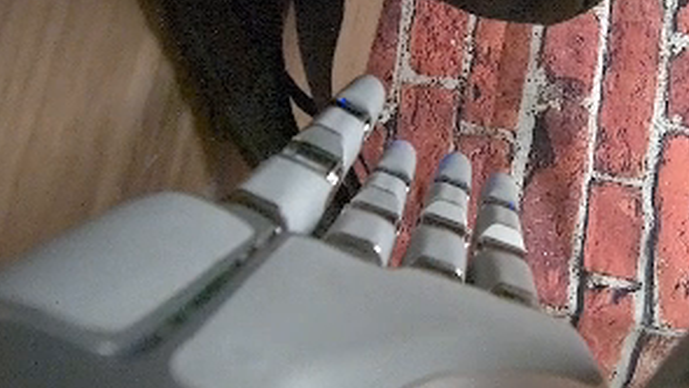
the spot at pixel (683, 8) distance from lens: 46 cm.
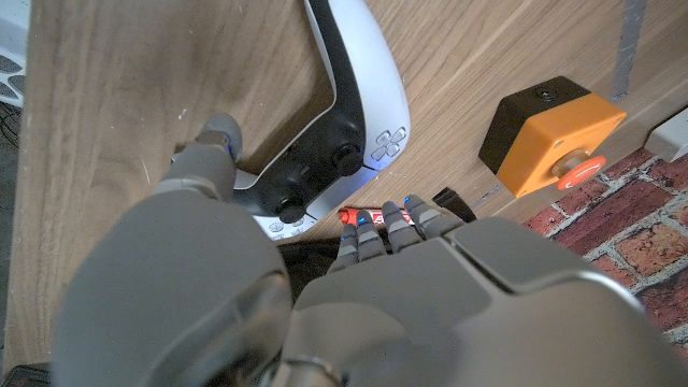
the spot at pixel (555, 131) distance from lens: 20 cm.
